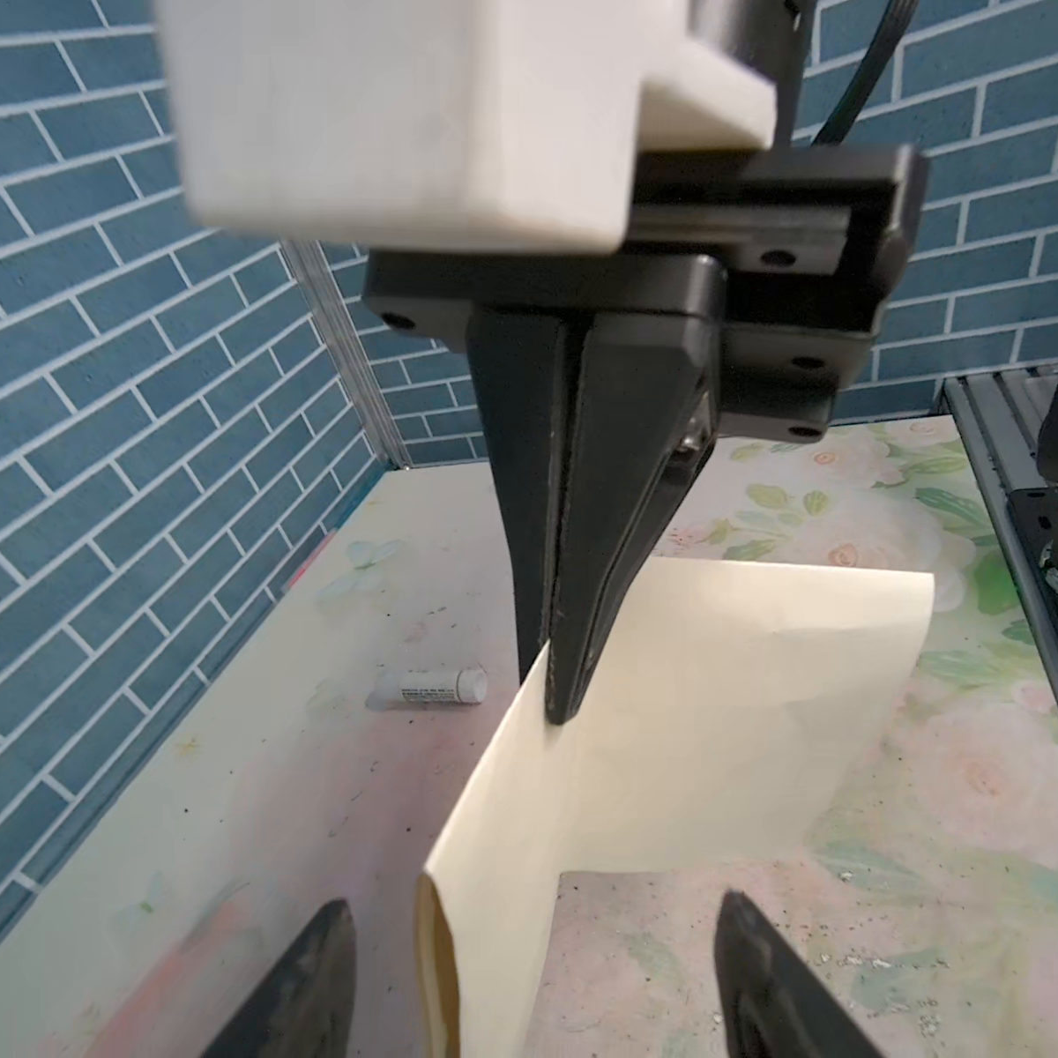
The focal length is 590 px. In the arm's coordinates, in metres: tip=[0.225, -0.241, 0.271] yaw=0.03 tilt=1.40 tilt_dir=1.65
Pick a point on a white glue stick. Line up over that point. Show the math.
White glue stick: at (426, 685)
Spot straight below the gripper: below the image
Offset right in the image ~ -0.153 m
Offset up in the image ~ 0.309 m
Image right, in the arm's axes = (cos(yaw), sin(yaw)) = (cos(0.03), sin(0.03)) = (1.000, 0.030)
Image up, in the arm's axes = (-sin(yaw), cos(yaw)) = (-0.030, 1.000)
Move = offset right * image right + offset up * image up = -0.153 * (1.000, 0.030) + 0.309 * (-0.030, 1.000) = (-0.162, 0.304) m
New position = tip + move = (0.225, -0.241) + (-0.162, 0.304) = (0.063, 0.063) m
Distance to move = sqrt((-0.162)**2 + 0.304**2) = 0.344 m
Already lined up (within 0.02 m)? 0.344 >= 0.02, so no
